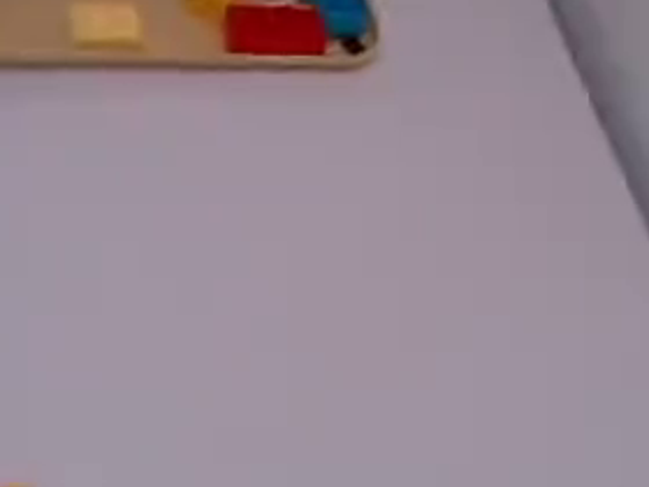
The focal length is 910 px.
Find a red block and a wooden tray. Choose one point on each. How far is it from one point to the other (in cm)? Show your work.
Red block: at (260, 28), depth: about 60.6 cm
Wooden tray: at (3, 17), depth: about 58.9 cm
Gap in the image plane: about 16.6 cm
Depth gap = 60.6 - 58.9 = 1.7 cm
Total distance = sqrt(gap in the image plane^2 + depth gap^2) = sqrt(16.6^2 + 1.7^2) = 16.7 cm
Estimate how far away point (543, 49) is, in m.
0.68
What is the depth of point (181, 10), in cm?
62.6
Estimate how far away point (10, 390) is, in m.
0.45
